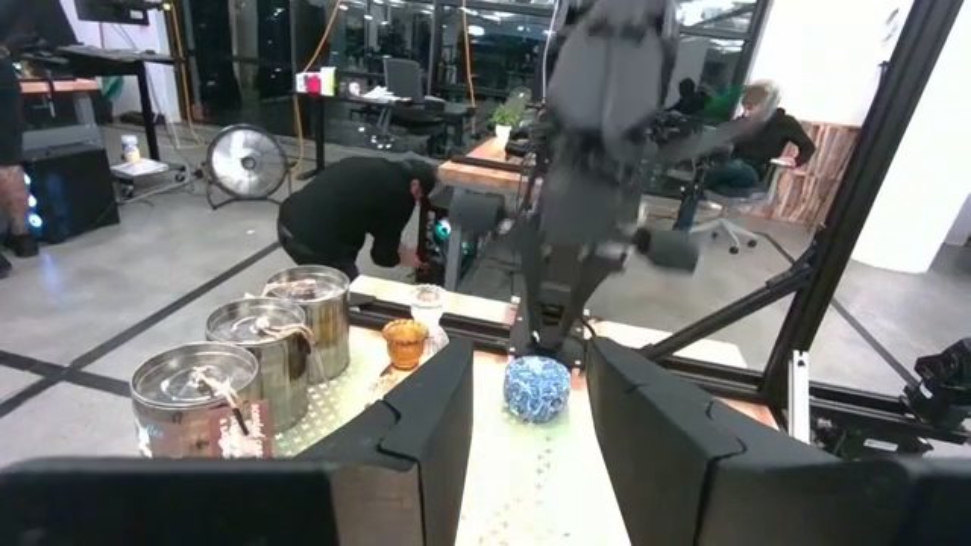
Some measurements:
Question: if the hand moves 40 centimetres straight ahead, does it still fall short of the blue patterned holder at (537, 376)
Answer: no

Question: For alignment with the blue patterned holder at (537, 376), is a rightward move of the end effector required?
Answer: yes

